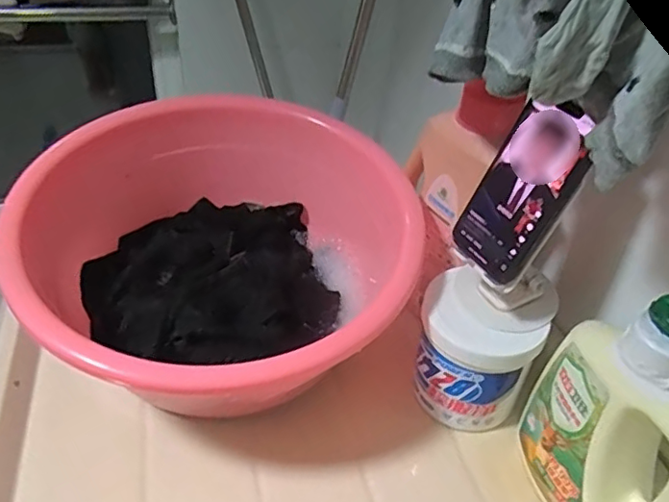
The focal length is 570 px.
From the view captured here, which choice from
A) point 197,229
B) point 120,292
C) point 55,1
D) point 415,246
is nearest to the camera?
point 415,246

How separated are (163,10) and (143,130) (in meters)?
0.849

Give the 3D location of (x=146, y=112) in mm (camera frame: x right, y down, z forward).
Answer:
(-205, -151, 620)

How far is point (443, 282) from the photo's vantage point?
1.803ft

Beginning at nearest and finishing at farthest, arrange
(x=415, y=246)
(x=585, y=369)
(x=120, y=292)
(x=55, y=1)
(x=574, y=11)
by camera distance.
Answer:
(x=574, y=11) < (x=585, y=369) < (x=415, y=246) < (x=120, y=292) < (x=55, y=1)

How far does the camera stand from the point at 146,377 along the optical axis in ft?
1.354

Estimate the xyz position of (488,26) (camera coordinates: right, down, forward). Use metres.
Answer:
(0.113, -0.164, 0.415)

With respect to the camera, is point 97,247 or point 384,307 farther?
point 97,247

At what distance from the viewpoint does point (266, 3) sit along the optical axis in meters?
1.423

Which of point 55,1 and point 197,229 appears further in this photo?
point 55,1

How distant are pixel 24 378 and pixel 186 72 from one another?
107.0cm

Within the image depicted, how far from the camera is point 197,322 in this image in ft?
1.728

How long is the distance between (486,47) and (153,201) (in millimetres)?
423

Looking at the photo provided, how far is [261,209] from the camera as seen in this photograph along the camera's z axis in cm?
71.8

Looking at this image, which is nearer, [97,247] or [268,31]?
[97,247]

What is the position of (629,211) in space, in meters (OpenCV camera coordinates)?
(0.257, -0.035, 0.496)

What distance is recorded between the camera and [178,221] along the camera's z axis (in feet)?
2.262

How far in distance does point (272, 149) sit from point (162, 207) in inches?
5.87

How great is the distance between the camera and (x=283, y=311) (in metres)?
0.568

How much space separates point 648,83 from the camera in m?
0.293

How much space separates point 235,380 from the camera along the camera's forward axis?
1.359 feet

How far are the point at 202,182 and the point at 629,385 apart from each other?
50.3cm

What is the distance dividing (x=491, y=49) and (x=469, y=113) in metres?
0.114
